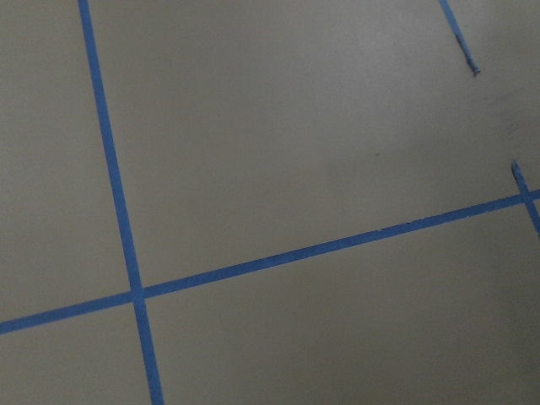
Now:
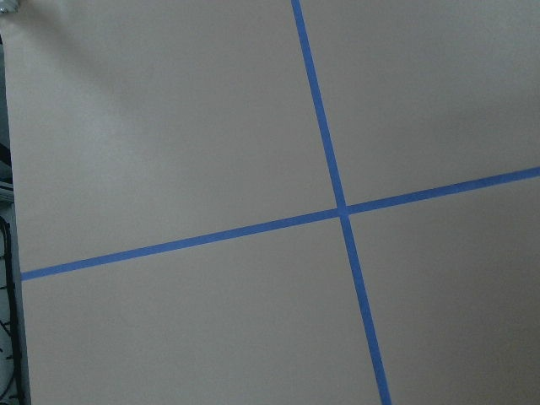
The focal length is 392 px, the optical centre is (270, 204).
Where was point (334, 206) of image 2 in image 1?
[127, 289]
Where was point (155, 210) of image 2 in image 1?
out of view
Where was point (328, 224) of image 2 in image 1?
[117, 312]
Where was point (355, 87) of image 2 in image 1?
[159, 144]
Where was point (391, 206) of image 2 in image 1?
[197, 286]
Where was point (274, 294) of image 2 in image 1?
out of view
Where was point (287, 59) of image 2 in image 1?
[77, 108]
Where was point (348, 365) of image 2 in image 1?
out of view
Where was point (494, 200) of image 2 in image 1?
[308, 274]
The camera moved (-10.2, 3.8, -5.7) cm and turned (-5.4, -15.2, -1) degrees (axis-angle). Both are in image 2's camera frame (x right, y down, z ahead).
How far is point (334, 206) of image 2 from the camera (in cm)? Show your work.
Match in image 1: (127, 289)
Lens distortion: small
Without the rotation = (127, 289) rotated by (5.4, 15.2, 1) degrees = (237, 246)
Disparity in x = 237 - 334 = -97 px
Pixels from centre = 237 - 270 = -33 px
Depth = (focal length * move right - pixels from centre * move ahead) / disparity = (392 * (-10.2) - (-33) * (-5.7)) / (-97) = (-3998.4 - 188.1) / (-97) = -4186.5 / (-97) = 43.2 cm
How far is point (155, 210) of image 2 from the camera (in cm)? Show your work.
Match in image 1: out of view, so can't triangulate
Depth: about 47.1 cm
